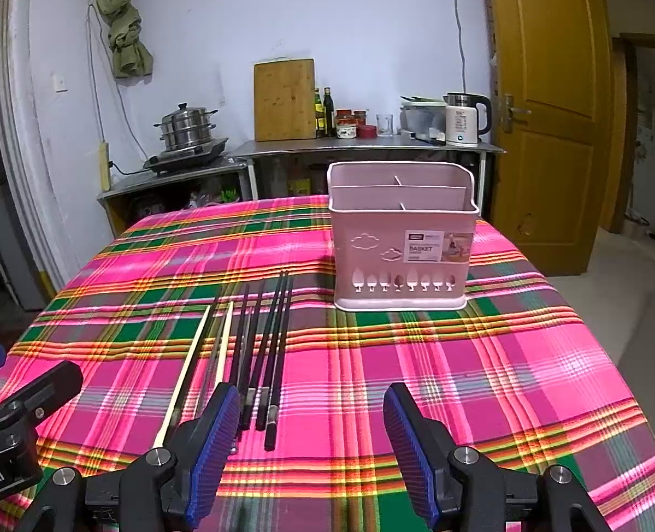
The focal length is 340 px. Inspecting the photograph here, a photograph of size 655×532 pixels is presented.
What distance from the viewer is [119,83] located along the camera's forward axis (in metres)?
1.44

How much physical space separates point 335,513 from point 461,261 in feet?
0.85

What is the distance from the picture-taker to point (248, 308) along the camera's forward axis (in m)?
0.37

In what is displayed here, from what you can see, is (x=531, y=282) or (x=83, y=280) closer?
(x=531, y=282)

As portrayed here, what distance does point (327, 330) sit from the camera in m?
0.33

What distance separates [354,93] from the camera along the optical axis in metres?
1.61

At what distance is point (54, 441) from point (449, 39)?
209.8 centimetres

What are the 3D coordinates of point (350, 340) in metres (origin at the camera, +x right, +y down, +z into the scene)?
(0.023, 0.070, 0.313)

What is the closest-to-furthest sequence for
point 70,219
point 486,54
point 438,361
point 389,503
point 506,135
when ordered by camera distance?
point 389,503 < point 438,361 < point 70,219 < point 506,135 < point 486,54

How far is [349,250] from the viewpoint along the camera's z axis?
12.99 inches

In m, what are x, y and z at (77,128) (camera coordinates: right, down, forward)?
(-1.082, -0.659, 1.100)

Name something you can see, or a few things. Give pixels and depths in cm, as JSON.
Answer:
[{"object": "wooden chopping board", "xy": [285, 100], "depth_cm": 157.7}]

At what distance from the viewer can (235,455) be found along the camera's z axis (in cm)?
20.8

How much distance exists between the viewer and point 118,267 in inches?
19.72

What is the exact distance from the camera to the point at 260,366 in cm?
28.8

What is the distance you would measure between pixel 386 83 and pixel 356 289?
161.3 cm

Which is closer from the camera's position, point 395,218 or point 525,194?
point 395,218

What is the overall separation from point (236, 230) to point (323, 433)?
1.425 feet
